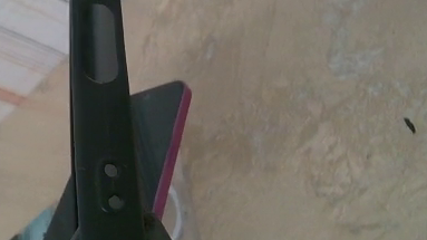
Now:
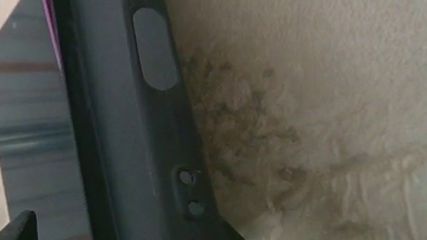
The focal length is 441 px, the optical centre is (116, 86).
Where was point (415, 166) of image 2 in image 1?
out of view
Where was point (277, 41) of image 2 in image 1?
out of view
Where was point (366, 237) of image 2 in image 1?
out of view
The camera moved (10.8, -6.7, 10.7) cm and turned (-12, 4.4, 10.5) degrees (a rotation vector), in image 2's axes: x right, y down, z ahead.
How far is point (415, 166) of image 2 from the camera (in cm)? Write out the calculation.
Same point in image 1: out of view, so can't triangulate
Depth ≈ 8.3 cm
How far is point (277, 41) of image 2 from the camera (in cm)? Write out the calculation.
Same point in image 1: out of view, so can't triangulate
Depth ≈ 10.8 cm
